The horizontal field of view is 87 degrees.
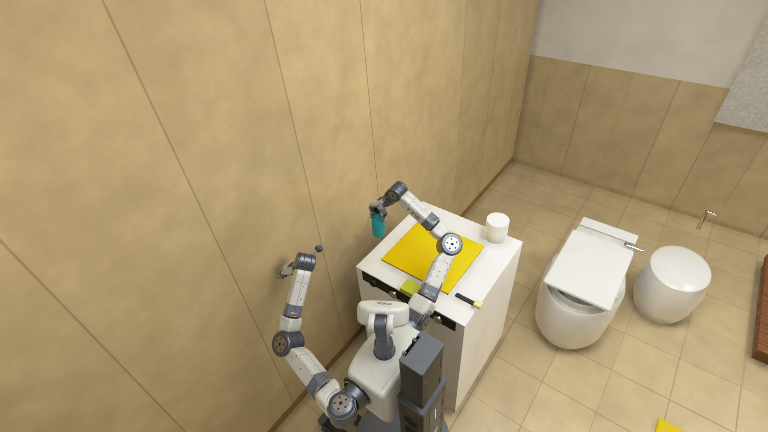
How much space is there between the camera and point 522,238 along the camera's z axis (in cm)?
324.1

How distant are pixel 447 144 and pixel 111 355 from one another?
2126 millimetres

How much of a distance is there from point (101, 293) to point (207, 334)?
0.482 meters

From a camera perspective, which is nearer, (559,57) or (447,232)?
(447,232)

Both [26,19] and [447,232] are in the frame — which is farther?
[447,232]

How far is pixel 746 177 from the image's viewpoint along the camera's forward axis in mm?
2919

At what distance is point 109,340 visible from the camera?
49.67 inches

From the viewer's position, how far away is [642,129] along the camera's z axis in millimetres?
3159

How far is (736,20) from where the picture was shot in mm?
2491

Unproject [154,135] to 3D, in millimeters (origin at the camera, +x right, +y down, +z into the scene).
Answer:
(-646, -227, 1145)

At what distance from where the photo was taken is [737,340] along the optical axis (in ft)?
8.134

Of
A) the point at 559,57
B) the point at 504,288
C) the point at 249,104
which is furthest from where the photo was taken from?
the point at 559,57

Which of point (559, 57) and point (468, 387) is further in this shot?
point (559, 57)

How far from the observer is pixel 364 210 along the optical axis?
85.69 inches

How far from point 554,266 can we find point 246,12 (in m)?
2.009

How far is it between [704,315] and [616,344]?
2.160 ft

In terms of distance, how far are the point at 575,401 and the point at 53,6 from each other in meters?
2.707

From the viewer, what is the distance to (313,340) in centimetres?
224.1

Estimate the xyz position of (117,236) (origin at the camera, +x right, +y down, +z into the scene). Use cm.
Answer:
(-76.3, 5.9, 116.4)

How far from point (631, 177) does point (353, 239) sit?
2.598 m

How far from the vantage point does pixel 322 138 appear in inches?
67.19

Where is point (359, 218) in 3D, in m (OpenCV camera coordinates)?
(-0.130, 0.013, 2.166)

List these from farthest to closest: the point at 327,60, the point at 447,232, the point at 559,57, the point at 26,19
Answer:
the point at 559,57 > the point at 447,232 > the point at 327,60 > the point at 26,19
